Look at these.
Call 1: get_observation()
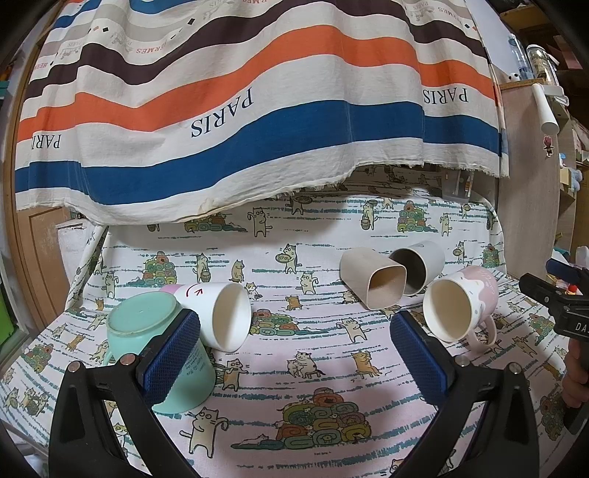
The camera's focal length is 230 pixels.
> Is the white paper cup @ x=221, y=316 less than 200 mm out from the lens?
no
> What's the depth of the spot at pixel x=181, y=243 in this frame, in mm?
around 372 mm
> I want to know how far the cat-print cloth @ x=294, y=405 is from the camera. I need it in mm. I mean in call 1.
around 165 mm
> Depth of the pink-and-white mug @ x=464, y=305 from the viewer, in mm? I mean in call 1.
around 219 mm
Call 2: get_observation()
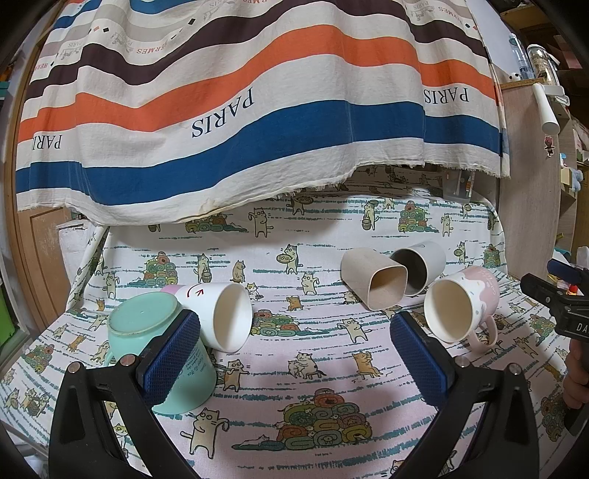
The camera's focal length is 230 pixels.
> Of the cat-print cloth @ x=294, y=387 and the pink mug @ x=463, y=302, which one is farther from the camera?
the pink mug
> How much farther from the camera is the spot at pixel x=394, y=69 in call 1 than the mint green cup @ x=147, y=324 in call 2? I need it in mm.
131 mm
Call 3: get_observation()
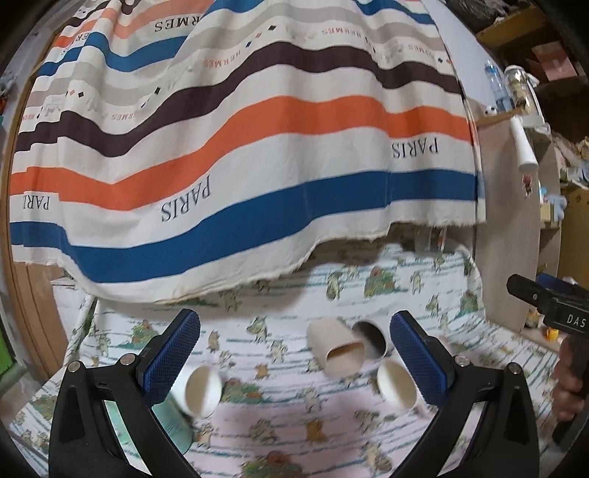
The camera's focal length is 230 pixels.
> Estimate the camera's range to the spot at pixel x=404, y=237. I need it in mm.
around 593 mm
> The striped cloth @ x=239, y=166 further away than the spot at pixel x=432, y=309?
no
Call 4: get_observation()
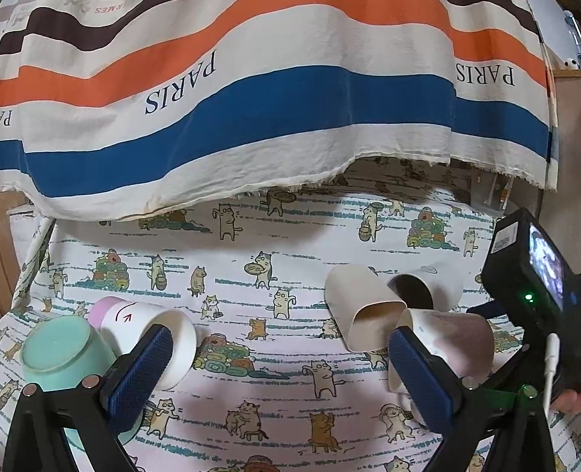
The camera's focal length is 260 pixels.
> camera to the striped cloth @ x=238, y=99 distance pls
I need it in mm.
around 206 mm
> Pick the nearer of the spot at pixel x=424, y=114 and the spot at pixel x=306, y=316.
the spot at pixel x=424, y=114
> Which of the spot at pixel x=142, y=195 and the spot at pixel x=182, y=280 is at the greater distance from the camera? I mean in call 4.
the spot at pixel x=182, y=280
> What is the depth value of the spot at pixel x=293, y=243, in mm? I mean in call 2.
around 395 mm
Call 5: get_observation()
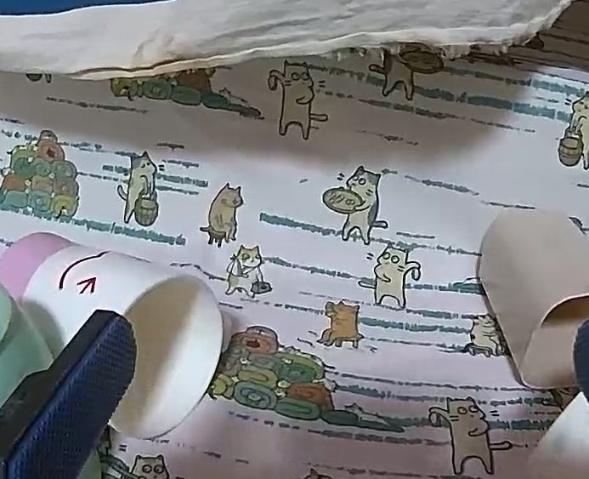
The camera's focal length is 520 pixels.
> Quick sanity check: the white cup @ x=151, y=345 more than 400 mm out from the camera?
no
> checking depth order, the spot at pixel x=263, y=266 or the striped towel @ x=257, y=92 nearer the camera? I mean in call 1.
the striped towel @ x=257, y=92
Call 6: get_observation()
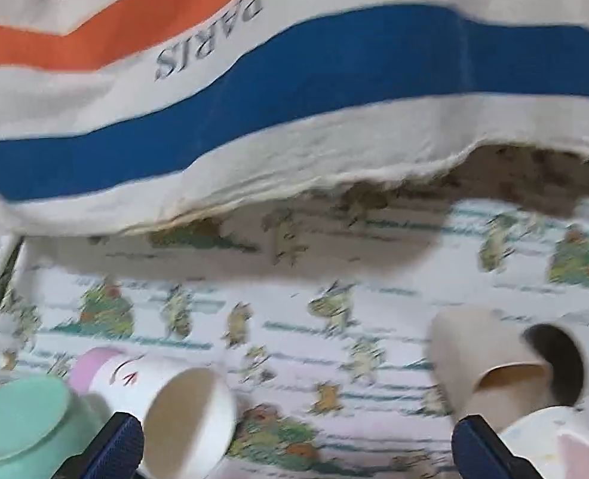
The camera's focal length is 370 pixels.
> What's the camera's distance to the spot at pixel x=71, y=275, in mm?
around 367 mm
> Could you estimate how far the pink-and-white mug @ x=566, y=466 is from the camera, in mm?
around 92 mm
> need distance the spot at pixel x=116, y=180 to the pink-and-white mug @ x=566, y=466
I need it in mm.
around 341 mm
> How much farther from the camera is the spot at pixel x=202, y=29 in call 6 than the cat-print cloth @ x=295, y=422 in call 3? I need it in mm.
48 mm
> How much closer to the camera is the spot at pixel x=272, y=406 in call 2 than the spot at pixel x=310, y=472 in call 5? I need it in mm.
59 mm
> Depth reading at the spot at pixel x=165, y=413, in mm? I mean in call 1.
around 137 mm
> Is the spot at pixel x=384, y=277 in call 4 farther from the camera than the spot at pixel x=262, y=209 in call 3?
yes
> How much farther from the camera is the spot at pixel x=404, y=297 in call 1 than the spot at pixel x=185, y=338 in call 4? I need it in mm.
106 mm
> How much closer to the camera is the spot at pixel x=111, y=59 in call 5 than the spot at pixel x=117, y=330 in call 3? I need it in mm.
90 mm
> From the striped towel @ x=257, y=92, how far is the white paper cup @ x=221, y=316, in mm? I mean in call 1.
around 306 mm
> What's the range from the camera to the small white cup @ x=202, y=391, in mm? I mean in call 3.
around 265 mm
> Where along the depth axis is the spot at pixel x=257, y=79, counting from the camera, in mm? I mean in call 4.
around 201 mm
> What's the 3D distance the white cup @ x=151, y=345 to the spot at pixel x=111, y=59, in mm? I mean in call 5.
around 154 mm
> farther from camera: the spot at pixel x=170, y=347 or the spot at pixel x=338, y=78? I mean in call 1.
the spot at pixel x=338, y=78
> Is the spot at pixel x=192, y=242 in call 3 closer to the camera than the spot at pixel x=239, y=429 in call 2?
no
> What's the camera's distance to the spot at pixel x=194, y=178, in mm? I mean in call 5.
around 365 mm
